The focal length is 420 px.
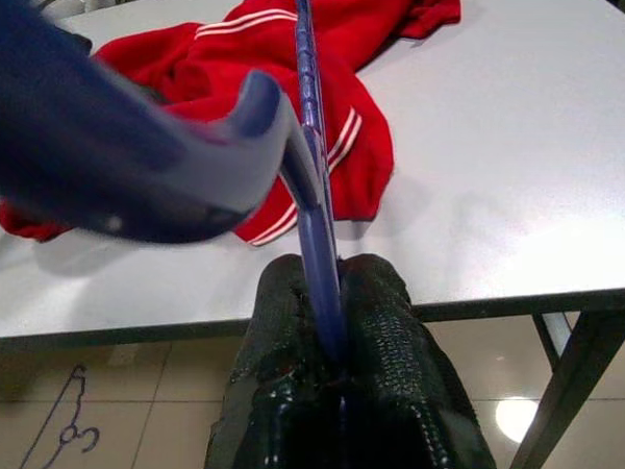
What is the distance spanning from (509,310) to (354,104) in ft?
0.552

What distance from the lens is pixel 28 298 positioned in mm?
266

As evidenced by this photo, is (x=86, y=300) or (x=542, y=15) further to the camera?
(x=542, y=15)

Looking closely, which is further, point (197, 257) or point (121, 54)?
point (121, 54)

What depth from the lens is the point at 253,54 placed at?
340 mm

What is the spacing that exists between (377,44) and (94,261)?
0.954 feet

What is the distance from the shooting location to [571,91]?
0.954 feet

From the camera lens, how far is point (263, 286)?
0.079 meters

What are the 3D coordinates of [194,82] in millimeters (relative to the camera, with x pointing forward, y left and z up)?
(331, 93, 120)

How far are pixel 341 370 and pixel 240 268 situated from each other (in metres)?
0.184

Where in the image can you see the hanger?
(310,183)

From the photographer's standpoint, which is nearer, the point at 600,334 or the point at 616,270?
the point at 616,270

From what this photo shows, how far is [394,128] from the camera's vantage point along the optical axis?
30.3cm

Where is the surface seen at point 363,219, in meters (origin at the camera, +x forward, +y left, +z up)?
(0.246, -0.029, 0.009)

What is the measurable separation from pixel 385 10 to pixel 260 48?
12.0 centimetres

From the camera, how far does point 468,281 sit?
209 mm

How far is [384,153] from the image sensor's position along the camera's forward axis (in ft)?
0.891

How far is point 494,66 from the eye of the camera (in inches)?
13.06
